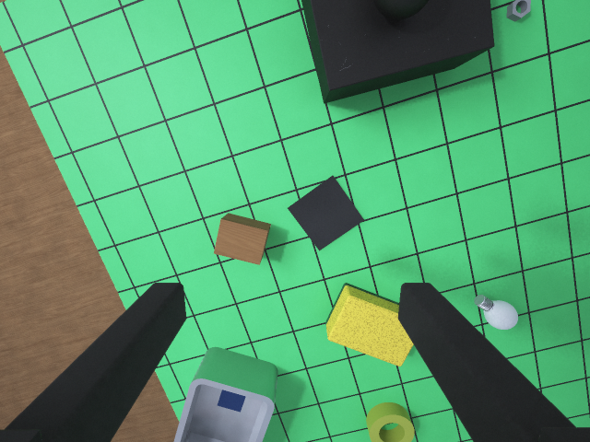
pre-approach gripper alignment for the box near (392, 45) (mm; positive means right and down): (78, -142)
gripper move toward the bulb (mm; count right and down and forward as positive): (223, 111, 173)
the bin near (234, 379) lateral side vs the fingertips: left
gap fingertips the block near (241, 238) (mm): 187
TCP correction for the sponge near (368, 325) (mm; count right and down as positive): (81, 123)
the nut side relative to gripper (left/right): right
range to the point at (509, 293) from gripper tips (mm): 337
